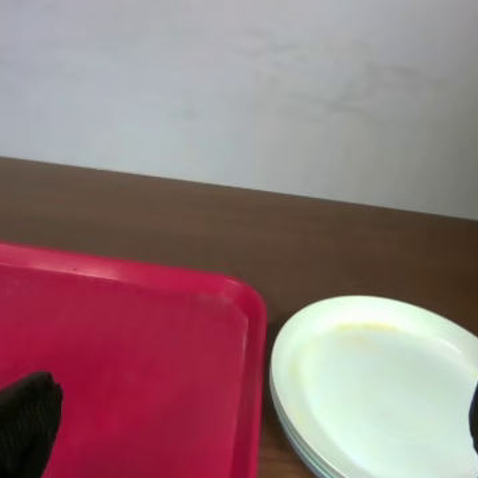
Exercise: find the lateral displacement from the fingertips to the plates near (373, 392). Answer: right by 8.1 centimetres
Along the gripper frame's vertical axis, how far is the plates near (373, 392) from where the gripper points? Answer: down by 16.6 centimetres
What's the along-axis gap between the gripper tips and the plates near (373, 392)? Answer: 17.1 centimetres
